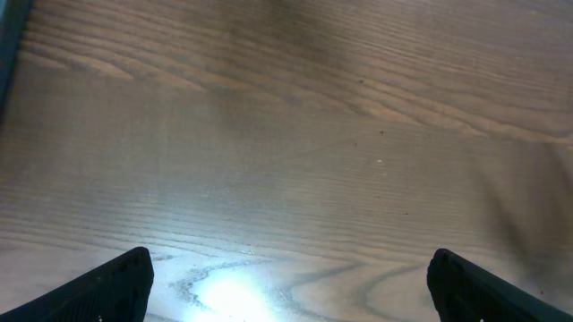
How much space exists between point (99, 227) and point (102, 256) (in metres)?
0.030

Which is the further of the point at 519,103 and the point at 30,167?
the point at 519,103

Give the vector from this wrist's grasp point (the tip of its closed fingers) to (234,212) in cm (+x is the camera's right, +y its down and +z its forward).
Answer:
(-6.0, 2.3, 22.9)

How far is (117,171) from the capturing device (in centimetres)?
30.0

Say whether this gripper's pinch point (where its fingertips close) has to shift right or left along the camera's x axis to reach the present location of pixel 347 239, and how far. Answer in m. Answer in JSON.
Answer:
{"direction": "right", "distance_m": 0.072}

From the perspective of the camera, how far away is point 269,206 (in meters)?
0.333

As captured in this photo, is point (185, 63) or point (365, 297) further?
point (365, 297)

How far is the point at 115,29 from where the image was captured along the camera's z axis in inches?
11.82

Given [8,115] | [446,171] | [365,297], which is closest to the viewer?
[8,115]

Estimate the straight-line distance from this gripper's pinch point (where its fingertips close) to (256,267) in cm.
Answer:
25.2

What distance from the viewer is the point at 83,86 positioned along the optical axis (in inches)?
11.57

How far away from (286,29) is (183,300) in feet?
1.067

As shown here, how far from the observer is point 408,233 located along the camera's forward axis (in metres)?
0.370

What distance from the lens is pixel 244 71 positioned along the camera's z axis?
0.328 metres

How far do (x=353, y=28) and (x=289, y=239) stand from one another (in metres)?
0.267

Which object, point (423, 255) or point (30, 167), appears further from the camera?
point (423, 255)

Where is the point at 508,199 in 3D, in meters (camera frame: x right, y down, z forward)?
(0.309, 0.053, 0.404)

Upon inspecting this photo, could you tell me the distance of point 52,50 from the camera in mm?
288

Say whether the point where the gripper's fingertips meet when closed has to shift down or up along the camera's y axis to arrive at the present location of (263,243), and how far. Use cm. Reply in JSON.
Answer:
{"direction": "down", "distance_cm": 5.9}

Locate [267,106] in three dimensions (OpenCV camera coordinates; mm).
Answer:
(-25, -63, 333)

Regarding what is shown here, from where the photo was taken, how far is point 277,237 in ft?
1.097

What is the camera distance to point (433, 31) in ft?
1.247

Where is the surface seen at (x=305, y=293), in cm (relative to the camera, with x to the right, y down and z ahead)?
(2.0, 15.5, 34.1)

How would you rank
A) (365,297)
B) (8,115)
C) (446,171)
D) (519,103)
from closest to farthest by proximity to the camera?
1. (8,115)
2. (365,297)
3. (446,171)
4. (519,103)

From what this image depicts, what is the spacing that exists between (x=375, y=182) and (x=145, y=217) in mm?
267

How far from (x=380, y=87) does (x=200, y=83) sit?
0.710 feet

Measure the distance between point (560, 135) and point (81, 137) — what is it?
24.57 inches
